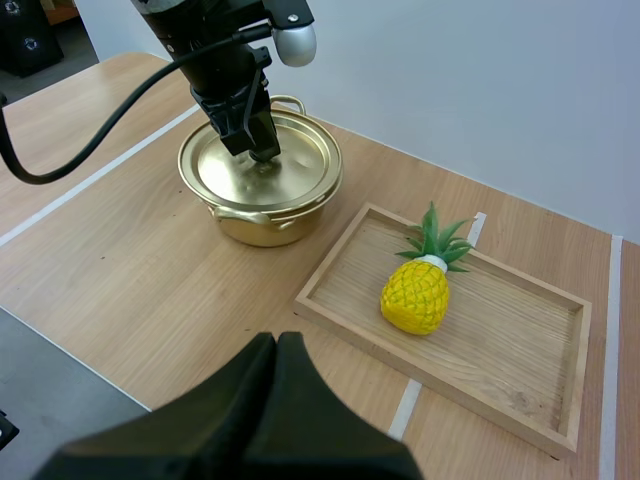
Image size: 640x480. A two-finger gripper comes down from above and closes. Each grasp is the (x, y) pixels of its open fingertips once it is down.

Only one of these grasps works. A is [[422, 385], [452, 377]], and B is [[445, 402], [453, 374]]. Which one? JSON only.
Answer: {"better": "B", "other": "off_balance"}

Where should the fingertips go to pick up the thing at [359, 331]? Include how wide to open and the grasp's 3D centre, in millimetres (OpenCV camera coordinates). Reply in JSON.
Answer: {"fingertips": [[433, 396], [441, 366]], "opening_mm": 30, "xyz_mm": [102, 122, 342]}

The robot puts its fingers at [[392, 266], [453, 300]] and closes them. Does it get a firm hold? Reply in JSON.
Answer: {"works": true}

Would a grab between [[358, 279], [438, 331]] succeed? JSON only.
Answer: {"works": false, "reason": "off_balance"}

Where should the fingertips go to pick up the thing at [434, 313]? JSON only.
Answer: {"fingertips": [[386, 255], [452, 288]]}

